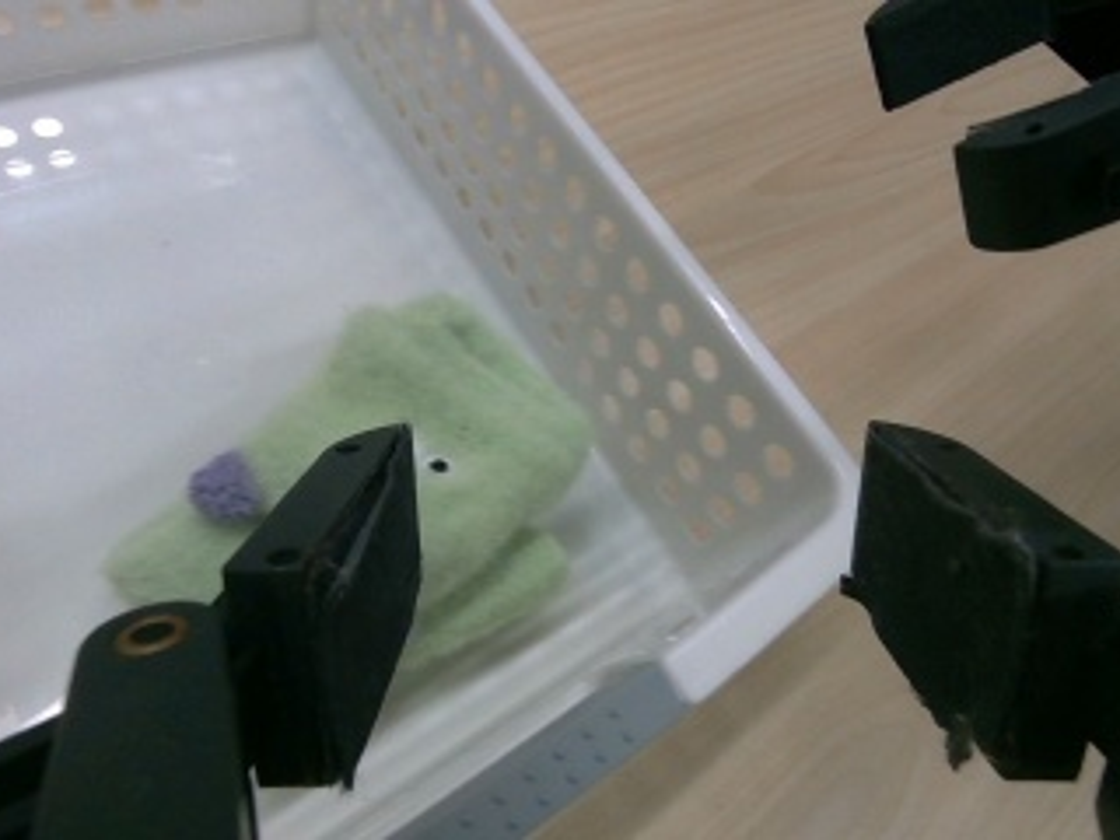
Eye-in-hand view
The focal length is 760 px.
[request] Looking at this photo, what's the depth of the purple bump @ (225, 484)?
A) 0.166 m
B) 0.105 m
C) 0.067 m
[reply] A) 0.166 m
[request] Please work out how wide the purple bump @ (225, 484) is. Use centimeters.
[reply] 1.3 cm.
